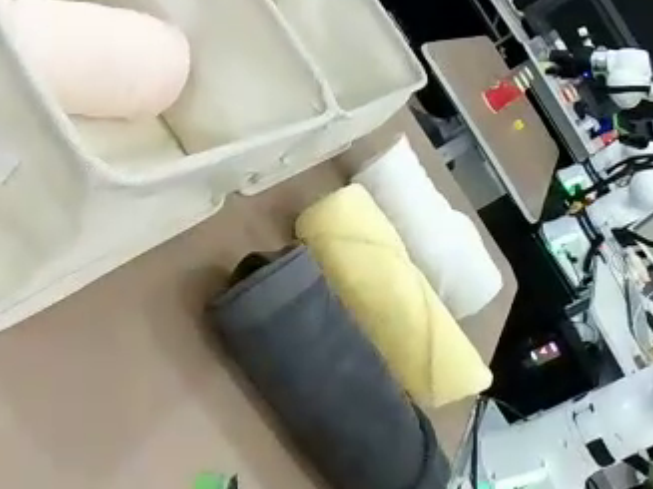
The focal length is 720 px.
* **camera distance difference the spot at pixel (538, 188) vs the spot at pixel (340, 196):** 1546 mm.
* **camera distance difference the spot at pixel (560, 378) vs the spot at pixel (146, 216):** 2249 mm.
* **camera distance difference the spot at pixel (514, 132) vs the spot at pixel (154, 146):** 1720 mm.
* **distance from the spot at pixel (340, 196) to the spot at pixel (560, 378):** 2268 mm.
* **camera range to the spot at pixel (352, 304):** 628 mm.
